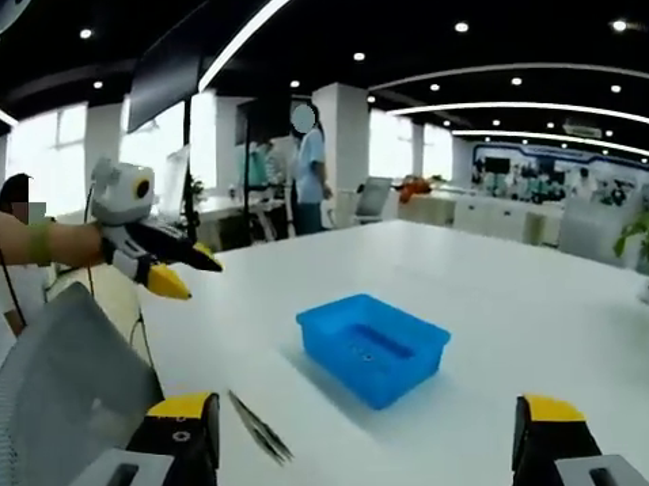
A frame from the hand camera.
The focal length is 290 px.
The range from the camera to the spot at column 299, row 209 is 2404 millimetres.
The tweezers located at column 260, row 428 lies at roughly 240 millimetres from the camera.
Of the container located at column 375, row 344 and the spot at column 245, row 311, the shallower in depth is the container located at column 375, row 344.
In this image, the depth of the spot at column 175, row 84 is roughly 732 millimetres.
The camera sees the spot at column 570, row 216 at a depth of 1189 millimetres.
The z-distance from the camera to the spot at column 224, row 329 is 435 millimetres.
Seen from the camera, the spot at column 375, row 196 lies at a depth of 2513 millimetres.
